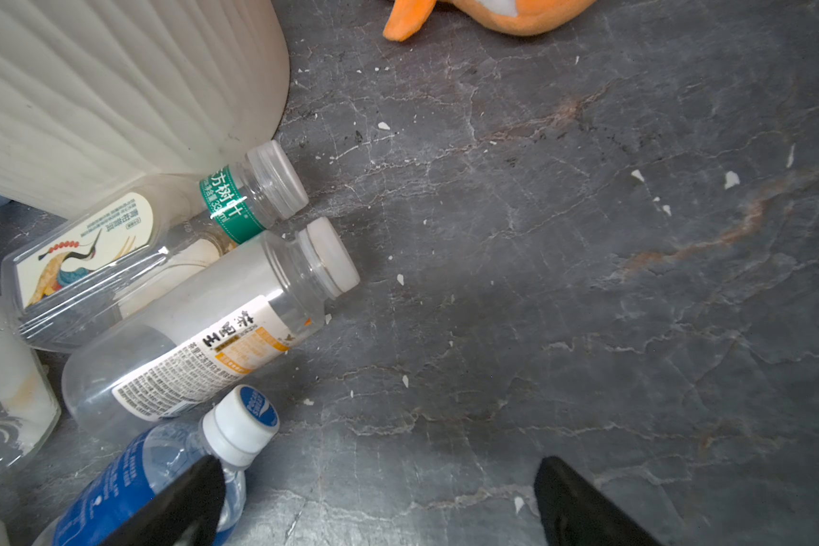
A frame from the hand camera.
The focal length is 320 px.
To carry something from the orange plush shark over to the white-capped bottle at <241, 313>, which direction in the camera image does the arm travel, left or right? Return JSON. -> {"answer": "left"}
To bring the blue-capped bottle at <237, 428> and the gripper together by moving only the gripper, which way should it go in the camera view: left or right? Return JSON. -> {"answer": "left"}
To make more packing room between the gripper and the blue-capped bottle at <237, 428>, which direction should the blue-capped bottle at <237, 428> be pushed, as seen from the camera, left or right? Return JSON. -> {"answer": "left"}
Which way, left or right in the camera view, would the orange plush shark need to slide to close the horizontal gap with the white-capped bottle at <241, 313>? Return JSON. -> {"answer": "left"}
